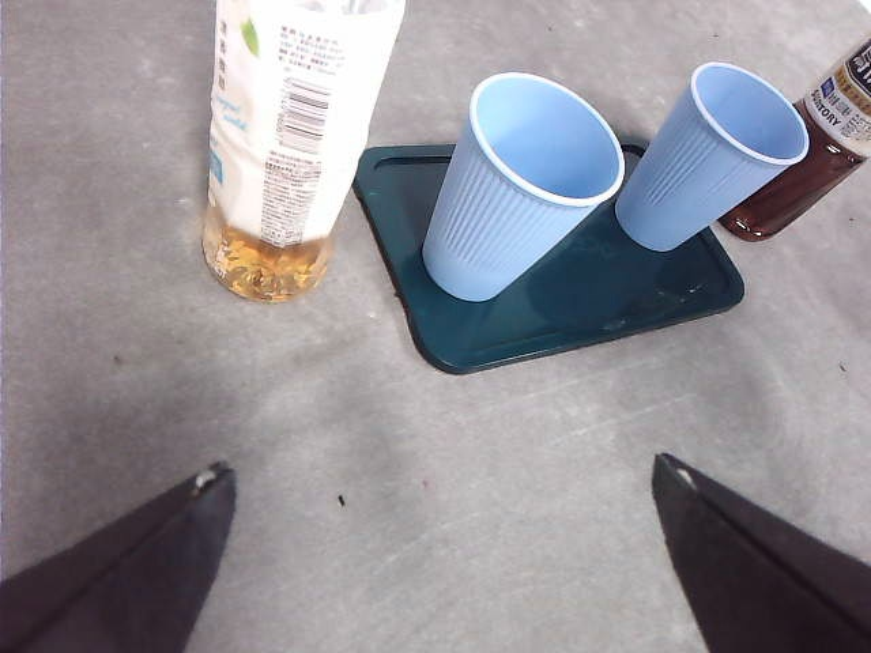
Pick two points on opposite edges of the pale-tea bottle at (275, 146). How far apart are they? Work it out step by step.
Actual size ~ 6.2 cm
Endpoints: (210, 143), (361, 152)
Size in the image = sqrt((361 - 210)**2 + (152 - 143)**2) = 151 px
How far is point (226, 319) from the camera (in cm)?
31.7
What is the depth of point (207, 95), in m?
0.385
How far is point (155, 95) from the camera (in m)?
0.372
